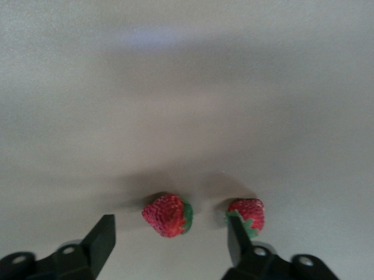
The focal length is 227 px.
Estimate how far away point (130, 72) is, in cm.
14.7
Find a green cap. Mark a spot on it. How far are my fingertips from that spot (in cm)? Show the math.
Where the fingertips would meet: pixel (173, 223), depth ≈ 16.4 cm
Green cap: pixel (188, 216), depth ≈ 17.1 cm
Ahead = object depth − fingertip depth = 17.1 − 16.4 = 0.7 cm
Right of the fingertips ≈ 1.1 cm
Down from the fingertips ≈ -0.2 cm
Total distance = √(ahead² + right² + down²) = √(0.7² + 1.1² + (-0.2)²) = 1.3 cm
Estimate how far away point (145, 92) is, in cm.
15.4
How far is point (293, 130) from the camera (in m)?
0.184
